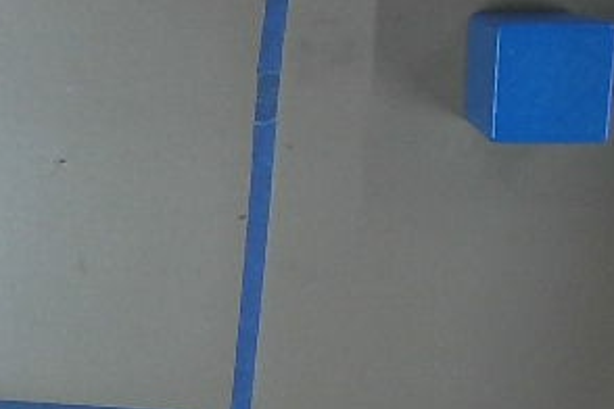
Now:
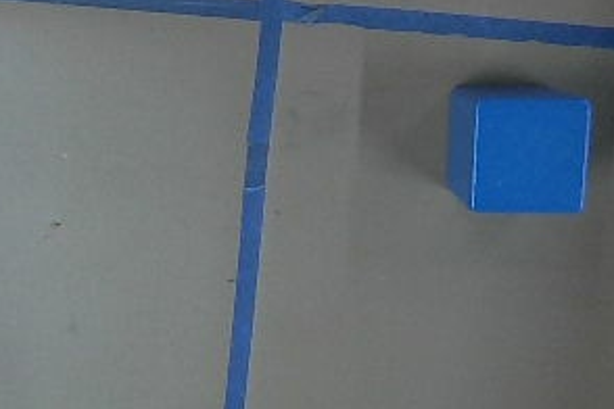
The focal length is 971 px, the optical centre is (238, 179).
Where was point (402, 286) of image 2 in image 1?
[418, 221]
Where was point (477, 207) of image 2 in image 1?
[496, 138]
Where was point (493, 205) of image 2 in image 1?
[514, 136]
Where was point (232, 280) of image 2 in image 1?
[244, 217]
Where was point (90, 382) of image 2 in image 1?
[100, 322]
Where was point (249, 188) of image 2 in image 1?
[260, 122]
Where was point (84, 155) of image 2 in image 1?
[89, 89]
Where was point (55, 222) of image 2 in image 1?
[60, 159]
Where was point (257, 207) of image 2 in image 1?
[269, 141]
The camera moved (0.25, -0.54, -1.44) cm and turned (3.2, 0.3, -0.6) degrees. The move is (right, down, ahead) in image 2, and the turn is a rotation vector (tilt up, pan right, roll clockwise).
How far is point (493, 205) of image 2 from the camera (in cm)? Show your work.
Same point in image 1: (514, 136)
Lens distortion: small
Corrected for the turn = (514, 136) rotated by (-3.2, -0.3, 0.6) degrees = (508, 193)
Shift in x = 508 - 493 = 15 px
Pixels from centre = 508 - 238 = 270 px
Depth = (focal length × move right - pixels from centre × move ahead) / shift = (971 × 0.25 - 270 × (-1.44)) / 15 = (242.75 - (-388.8)) / 15 = 631.55 / 15 = 42.1 cm
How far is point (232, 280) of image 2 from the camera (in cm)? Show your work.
Same point in image 1: (244, 217)
Lens distortion: small
Corrected for the turn = (244, 217) rotated by (-3.2, -0.3, 0.6) degrees = (238, 272)
Shift in y = 272 - 280 = -8 px, too small to triangulate
Depth ≈ 47.3 cm
